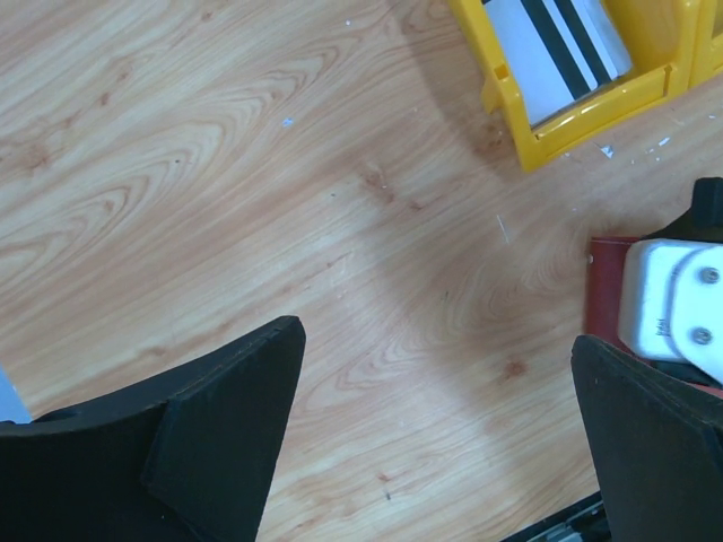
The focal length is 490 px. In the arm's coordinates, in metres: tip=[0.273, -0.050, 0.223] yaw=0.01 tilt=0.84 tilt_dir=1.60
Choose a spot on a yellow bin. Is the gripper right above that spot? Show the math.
Yellow bin: at (690, 38)
Spot straight below the gripper: (440, 290)
Gap right in the picture ≈ 0.146 m
Gap up in the picture ≈ 0.156 m
Picture right, in the arm's axes = (cos(yaw), sin(yaw)) = (cos(0.01), sin(0.01)) = (1.000, 0.010)
Picture up, in the arm's axes = (-sin(yaw), cos(yaw)) = (-0.010, 1.000)
Move = gap right * picture right + gap up * picture up = 0.146 * (1.000, 0.010) + 0.156 * (-0.010, 1.000) = (0.144, 0.157) m
Goal = tip + move = (0.273, -0.050) + (0.144, 0.157) = (0.417, 0.107) m
Length of the move = sqrt(0.144^2 + 0.157^2) = 0.213 m
Lined up (within 0.02 m)? 0.213 >= 0.02, so no
